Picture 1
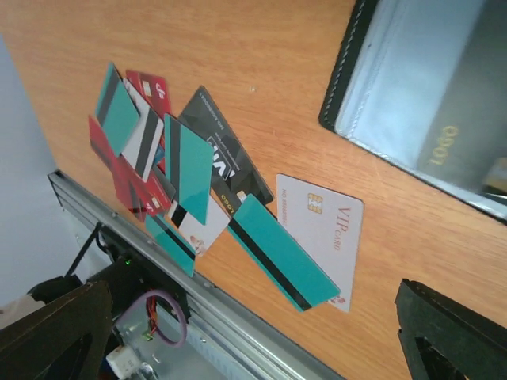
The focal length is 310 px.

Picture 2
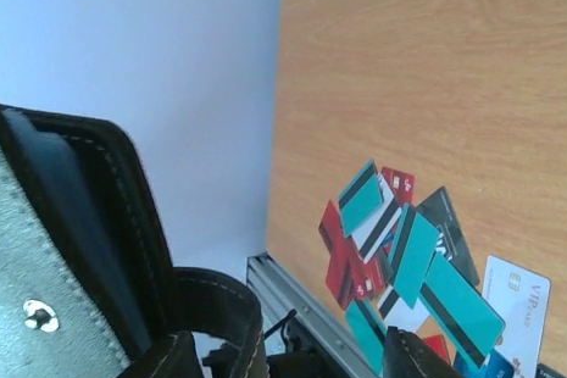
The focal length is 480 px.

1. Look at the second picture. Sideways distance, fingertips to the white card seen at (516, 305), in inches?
Roughly 6.2 in right for the white card seen at (516, 305).
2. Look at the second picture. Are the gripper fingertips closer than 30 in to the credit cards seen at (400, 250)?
yes
